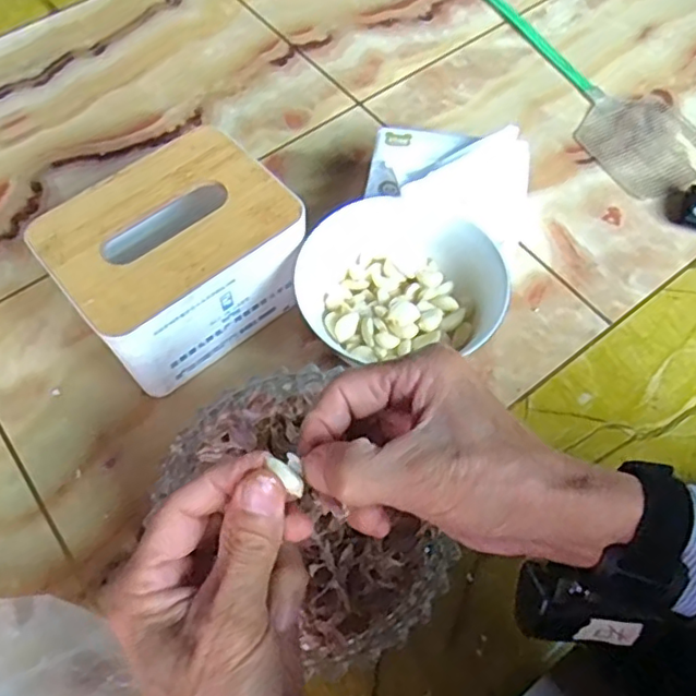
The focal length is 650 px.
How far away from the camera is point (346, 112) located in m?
0.613

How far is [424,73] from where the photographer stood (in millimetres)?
643

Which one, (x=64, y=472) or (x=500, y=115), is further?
(x=500, y=115)

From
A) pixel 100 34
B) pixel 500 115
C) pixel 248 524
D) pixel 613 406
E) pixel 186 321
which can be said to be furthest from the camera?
pixel 100 34

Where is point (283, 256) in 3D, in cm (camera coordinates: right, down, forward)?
(-4.5, -6.3, 45.0)

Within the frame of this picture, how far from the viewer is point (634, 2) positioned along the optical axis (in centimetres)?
69.1

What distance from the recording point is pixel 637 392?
46.8 cm

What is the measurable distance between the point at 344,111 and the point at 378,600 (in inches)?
17.51

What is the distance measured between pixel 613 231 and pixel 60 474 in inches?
18.42

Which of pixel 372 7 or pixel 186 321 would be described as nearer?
pixel 186 321

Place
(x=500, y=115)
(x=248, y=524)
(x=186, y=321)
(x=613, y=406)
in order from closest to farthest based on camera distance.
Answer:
1. (x=248, y=524)
2. (x=186, y=321)
3. (x=613, y=406)
4. (x=500, y=115)

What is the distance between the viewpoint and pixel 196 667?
9.64 inches

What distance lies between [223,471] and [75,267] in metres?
0.207

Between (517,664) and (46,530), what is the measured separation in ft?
1.011

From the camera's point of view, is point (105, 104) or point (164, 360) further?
point (105, 104)

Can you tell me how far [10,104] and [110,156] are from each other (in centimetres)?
13.1

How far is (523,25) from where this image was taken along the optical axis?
0.670 meters

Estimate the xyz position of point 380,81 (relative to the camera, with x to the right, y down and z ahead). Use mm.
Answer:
(32, -263, 638)

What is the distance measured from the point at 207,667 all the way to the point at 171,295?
22.6cm

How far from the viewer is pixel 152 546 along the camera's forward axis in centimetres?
26.9

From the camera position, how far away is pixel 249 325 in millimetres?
480

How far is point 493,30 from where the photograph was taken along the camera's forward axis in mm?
671

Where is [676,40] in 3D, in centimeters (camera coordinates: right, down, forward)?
(33.8, -31.6, 66.6)
